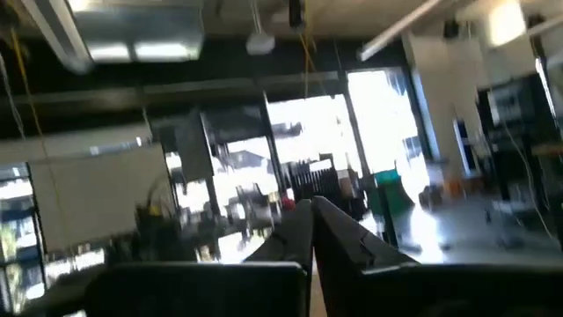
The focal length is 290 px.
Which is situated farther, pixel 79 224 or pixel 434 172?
pixel 434 172

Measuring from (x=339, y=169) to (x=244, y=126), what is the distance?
62.50 inches

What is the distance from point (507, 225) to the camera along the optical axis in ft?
9.86

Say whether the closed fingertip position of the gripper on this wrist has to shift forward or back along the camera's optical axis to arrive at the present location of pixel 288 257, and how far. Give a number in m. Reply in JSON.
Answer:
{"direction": "back", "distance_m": 0.048}

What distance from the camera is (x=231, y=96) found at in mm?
3754

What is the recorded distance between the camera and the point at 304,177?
259.2 cm

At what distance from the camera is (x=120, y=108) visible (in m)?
3.31

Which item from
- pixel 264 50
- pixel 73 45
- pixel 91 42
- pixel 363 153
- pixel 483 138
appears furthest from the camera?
pixel 363 153

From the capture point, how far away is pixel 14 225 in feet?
9.52

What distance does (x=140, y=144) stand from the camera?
3328 millimetres

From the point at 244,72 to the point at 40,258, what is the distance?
10.124ft

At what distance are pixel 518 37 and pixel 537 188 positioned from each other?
210.4cm

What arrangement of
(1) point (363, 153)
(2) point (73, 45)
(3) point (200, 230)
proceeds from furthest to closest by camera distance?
(1) point (363, 153)
(2) point (73, 45)
(3) point (200, 230)

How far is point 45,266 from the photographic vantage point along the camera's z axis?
2.88 meters

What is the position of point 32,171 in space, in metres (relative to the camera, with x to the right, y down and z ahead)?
(-2.666, 0.135, 2.951)

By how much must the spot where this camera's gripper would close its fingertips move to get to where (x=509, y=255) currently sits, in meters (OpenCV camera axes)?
(1.882, 0.809, 2.290)

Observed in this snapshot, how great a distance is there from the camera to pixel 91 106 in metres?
3.22

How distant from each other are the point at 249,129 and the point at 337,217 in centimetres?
377.7

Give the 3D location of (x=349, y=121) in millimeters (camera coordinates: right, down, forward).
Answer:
(932, -541, 4240)

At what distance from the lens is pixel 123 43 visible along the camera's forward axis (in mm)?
3015

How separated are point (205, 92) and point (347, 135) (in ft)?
6.84

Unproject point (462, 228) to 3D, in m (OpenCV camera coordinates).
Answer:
(2.023, 0.809, 3.268)

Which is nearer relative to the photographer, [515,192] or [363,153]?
[515,192]

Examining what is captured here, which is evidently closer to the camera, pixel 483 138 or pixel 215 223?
pixel 215 223

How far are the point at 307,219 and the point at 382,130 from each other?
457.0 centimetres

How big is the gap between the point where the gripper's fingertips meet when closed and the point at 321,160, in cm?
257.6

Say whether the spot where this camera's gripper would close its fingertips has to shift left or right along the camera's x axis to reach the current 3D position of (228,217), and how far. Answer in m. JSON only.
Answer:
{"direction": "left", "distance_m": 0.257}
